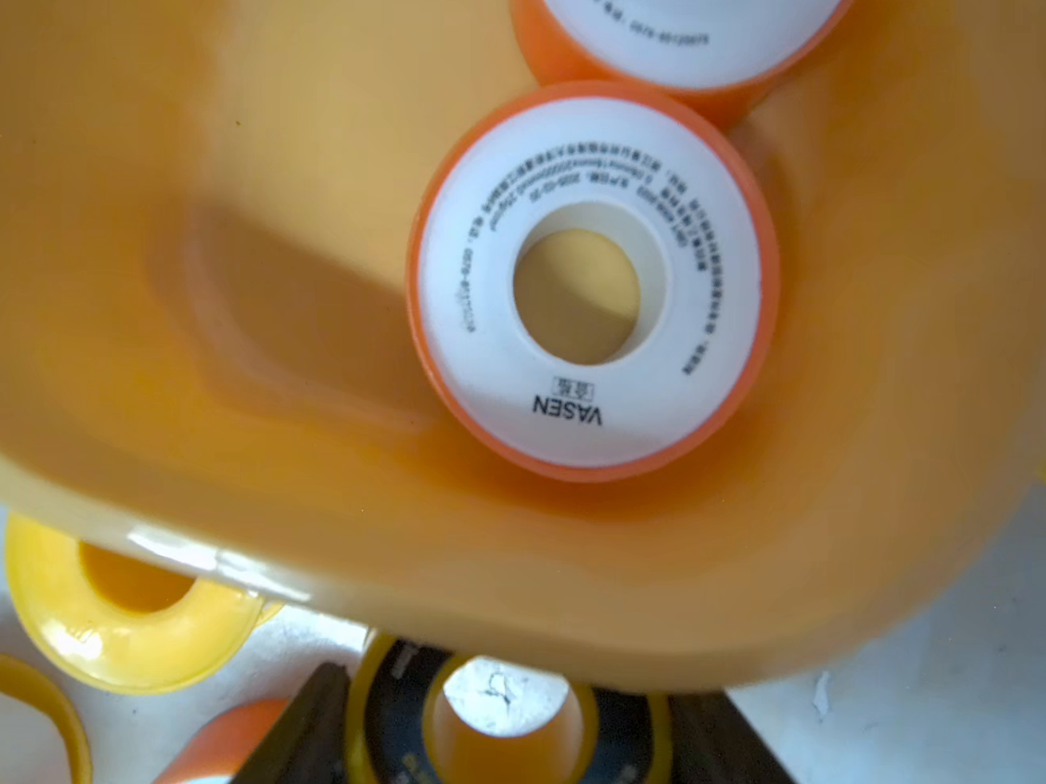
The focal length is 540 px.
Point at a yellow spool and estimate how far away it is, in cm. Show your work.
Pixel: (140, 629)
Edge pixels: (8, 584), (229, 658)
Span in the image = √((229 − 8)² + (658 − 584)²) = 233 px
Real span ≈ 4.9 cm
Distance = focal length × real span ÷ span in the image = 540 × 4.9 ÷ 233 = 11.4 cm
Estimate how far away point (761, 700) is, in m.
0.13
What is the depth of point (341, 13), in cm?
13.2
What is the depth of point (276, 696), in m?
0.14
